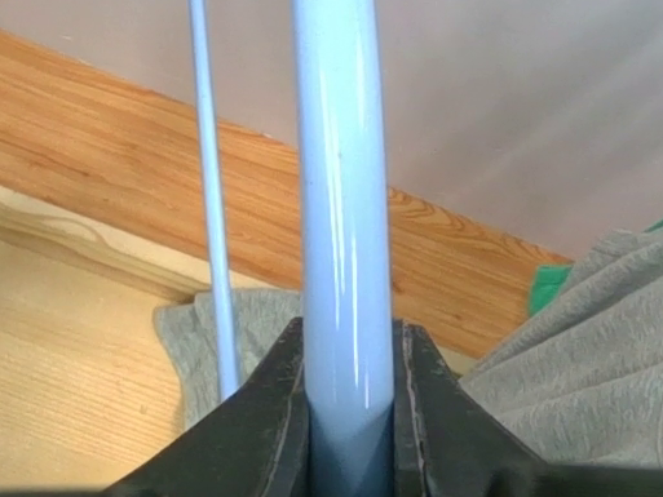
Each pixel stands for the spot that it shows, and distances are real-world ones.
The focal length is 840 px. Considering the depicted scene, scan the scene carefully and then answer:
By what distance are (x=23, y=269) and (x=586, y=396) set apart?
40.0 centimetres

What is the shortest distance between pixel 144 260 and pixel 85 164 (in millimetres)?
116

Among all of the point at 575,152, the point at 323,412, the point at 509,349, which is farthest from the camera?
the point at 575,152

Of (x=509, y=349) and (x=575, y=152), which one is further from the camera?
(x=575, y=152)

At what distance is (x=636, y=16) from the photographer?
50.5 centimetres

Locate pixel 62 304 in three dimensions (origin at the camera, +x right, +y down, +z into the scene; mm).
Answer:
(-184, 38, 576)

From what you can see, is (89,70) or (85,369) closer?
(85,369)

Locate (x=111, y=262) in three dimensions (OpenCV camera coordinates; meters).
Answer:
(-0.150, 0.010, 0.576)

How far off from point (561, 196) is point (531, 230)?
0.055 meters

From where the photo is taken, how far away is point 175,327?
57.8cm

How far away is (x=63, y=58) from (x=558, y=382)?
48.3 cm

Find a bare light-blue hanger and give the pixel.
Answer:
[331, 70]

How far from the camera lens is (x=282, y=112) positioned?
66.8 cm

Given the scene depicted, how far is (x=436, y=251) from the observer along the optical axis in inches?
27.46

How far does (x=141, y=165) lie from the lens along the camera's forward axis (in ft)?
2.127

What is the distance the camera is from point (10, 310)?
22.13 inches

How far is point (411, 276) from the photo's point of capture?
2.224 ft

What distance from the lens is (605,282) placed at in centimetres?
40.5
